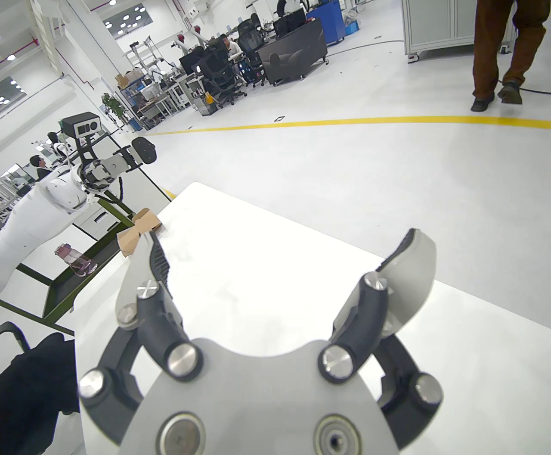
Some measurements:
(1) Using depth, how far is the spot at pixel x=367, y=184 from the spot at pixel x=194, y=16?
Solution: 6.80 m
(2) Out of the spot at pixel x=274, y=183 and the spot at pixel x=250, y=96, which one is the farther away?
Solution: the spot at pixel x=250, y=96
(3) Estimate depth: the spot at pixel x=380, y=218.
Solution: 1.09 m
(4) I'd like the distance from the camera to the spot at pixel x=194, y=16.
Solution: 5.05 m
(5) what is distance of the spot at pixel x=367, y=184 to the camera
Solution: 1.28 m
